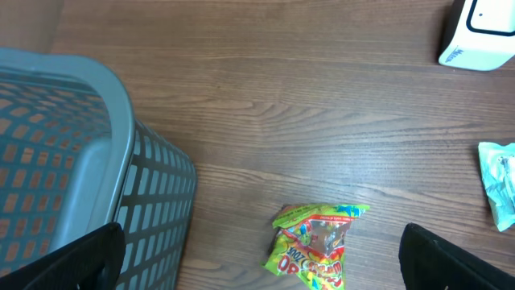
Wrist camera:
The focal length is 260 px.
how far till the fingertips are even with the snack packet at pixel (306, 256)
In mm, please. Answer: 204 mm
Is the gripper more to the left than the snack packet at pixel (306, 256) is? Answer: yes
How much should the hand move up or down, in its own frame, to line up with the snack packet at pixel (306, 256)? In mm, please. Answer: down: 245 mm
